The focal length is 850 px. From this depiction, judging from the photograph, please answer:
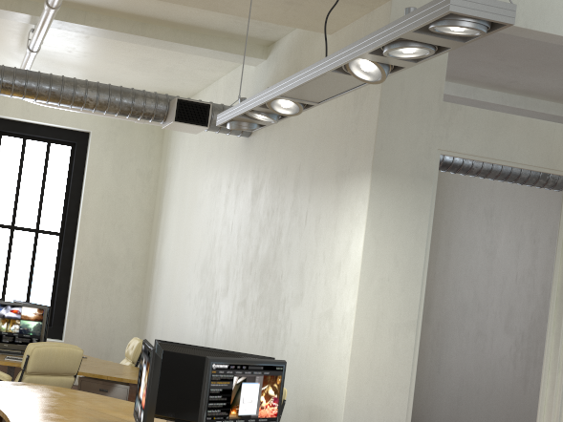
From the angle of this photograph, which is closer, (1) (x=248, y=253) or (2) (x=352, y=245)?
(2) (x=352, y=245)

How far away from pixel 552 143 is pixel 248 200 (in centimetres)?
317

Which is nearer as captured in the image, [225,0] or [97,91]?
[225,0]

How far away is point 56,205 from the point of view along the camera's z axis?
20652mm

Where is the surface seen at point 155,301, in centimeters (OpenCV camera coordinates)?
(-185, 134, 1243)

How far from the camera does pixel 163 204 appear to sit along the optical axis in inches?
504

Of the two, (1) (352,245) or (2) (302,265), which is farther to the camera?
(2) (302,265)

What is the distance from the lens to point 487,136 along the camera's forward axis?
7360mm

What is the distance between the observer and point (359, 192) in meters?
7.07

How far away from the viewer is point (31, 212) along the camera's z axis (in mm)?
20235

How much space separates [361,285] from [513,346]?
635 centimetres

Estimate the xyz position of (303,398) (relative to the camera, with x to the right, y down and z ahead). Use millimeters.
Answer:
(180, 1614, 7402)

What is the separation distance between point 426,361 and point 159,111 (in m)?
7.23

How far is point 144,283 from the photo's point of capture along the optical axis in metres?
13.2

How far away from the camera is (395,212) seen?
7.01 meters

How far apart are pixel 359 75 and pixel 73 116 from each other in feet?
29.6

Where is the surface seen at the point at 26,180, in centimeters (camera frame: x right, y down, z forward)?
(-622, -77, 2016)

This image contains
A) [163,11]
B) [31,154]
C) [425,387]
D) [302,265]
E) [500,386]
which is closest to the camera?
[302,265]

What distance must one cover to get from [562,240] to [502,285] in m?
5.51

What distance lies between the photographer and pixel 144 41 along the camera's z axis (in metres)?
9.22

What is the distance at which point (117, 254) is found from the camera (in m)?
13.0

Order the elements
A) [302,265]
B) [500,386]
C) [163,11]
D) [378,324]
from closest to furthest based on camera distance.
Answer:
[378,324] → [302,265] → [163,11] → [500,386]

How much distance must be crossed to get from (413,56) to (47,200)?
17430 mm
